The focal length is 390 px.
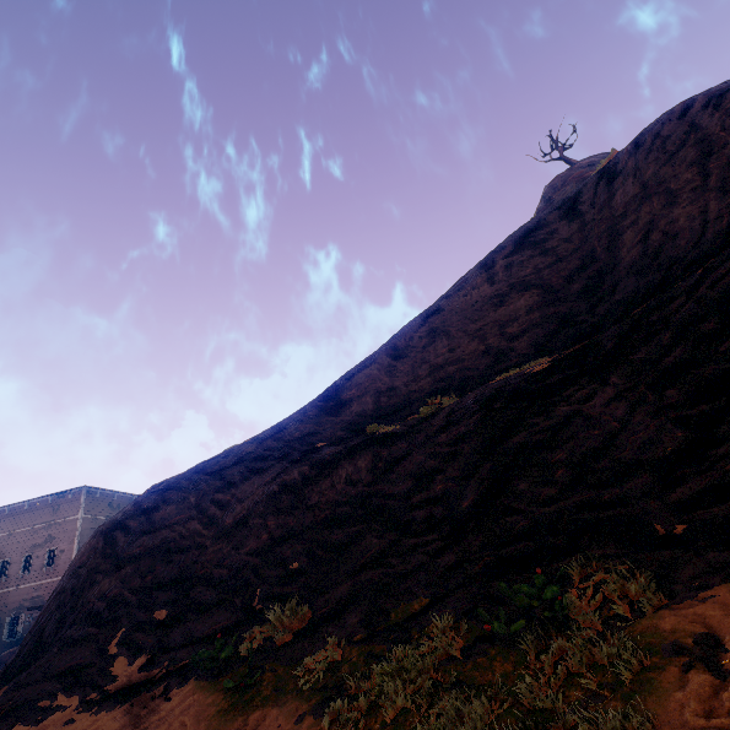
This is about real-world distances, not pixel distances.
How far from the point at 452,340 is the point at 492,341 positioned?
1.64 meters

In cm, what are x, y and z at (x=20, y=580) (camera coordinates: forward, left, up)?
(2814, 2479, -1555)

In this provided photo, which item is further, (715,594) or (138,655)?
(138,655)

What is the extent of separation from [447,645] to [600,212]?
12.8m

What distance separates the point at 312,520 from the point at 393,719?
5.61 meters

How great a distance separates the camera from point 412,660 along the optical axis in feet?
13.5

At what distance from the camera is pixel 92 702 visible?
615cm

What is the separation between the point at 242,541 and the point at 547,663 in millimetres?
7836

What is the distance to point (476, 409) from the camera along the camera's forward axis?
8.68 meters

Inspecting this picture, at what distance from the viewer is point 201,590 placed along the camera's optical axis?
8440 mm

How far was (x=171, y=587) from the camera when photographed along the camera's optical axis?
890cm

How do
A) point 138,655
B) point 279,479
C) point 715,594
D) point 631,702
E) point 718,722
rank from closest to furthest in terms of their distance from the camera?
1. point 718,722
2. point 631,702
3. point 715,594
4. point 138,655
5. point 279,479

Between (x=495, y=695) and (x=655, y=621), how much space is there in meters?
1.45

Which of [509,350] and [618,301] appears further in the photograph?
[509,350]

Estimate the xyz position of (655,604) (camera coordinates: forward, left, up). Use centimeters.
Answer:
(337, -248, -204)

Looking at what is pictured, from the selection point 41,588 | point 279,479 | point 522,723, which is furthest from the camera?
point 41,588

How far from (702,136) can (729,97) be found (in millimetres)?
911

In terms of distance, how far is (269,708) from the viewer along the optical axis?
4.59m

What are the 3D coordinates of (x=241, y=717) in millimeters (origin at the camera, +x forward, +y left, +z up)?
(4624, 1455, -4143)

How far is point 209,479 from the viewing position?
12.9 m

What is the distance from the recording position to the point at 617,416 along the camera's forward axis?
579cm

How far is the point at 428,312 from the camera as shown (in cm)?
1612

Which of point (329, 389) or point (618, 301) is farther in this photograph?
point (329, 389)
